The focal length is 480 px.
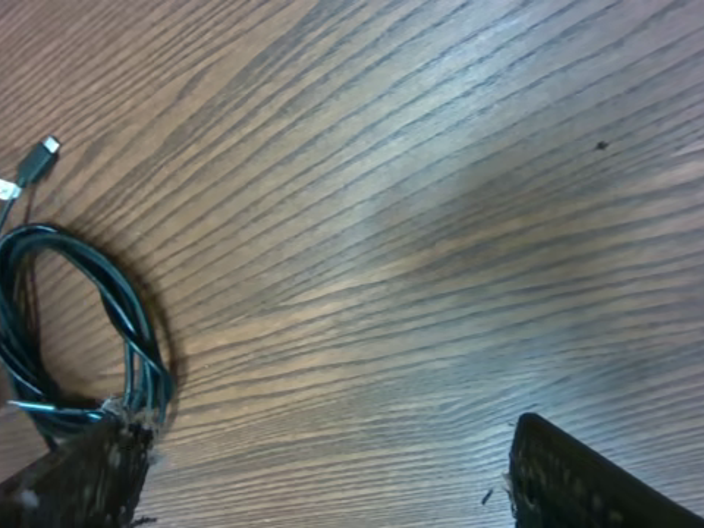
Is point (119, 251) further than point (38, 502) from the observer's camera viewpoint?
Yes

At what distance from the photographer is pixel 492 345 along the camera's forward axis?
0.217 m

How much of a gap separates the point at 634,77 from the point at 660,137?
2.5 cm

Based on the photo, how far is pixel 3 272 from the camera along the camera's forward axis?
282mm

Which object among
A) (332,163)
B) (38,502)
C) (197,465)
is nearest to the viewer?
(38,502)

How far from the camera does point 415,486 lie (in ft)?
0.802

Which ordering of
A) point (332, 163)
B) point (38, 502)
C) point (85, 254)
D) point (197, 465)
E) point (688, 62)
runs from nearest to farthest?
1. point (38, 502)
2. point (688, 62)
3. point (332, 163)
4. point (85, 254)
5. point (197, 465)

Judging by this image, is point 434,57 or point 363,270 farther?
point 363,270

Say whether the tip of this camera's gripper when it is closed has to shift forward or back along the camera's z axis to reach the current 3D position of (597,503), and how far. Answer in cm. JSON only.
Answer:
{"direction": "back", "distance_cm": 2.8}

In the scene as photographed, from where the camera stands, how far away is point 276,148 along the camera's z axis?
225 millimetres

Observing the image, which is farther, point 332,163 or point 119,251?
point 119,251

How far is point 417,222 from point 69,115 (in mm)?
199

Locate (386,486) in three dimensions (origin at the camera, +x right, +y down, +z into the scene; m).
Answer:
(0.018, 0.116, 0.250)

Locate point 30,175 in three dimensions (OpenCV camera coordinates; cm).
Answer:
(-18.6, -5.1, 26.6)

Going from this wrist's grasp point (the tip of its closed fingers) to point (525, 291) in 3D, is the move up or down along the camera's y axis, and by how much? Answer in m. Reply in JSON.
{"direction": "up", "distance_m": 0.023}

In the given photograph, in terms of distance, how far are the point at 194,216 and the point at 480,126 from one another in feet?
0.484

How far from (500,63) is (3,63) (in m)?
0.268

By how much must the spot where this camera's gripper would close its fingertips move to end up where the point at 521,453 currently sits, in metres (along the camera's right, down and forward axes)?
(0.036, 0.002, -0.003)

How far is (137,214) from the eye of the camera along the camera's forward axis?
25.6 cm

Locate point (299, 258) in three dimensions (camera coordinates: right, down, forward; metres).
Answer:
(-0.026, -0.003, 0.234)

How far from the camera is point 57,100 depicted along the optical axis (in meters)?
0.255

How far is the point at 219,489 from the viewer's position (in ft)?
0.931

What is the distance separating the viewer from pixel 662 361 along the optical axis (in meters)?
0.198

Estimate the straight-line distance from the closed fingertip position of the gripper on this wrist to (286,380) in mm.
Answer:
163

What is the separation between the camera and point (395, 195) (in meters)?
0.214

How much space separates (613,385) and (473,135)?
0.122m

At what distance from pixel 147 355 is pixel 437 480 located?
169 mm
